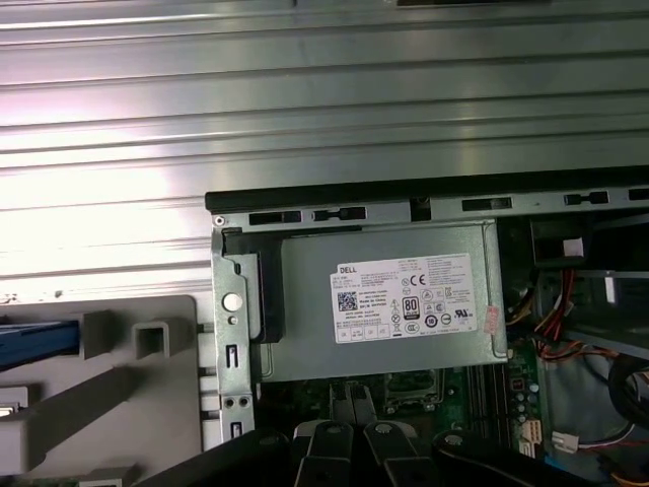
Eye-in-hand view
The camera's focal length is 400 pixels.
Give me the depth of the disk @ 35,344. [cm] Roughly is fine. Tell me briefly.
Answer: The range from the camera to the disk @ 35,344 is 28 centimetres.
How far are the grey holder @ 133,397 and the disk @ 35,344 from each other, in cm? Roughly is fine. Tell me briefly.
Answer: The 3D distance between the grey holder @ 133,397 and the disk @ 35,344 comes to 11 centimetres.
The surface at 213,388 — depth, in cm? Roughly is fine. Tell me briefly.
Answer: Measured from the camera, the surface at 213,388 is 37 centimetres away.
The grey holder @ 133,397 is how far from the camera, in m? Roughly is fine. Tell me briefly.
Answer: From the viewpoint of this photo, the grey holder @ 133,397 is 0.36 metres away.
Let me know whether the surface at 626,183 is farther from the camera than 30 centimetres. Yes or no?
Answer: no
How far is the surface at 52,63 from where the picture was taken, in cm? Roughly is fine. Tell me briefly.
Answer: Relative to the camera, the surface at 52,63 sits at a depth of 38 centimetres.
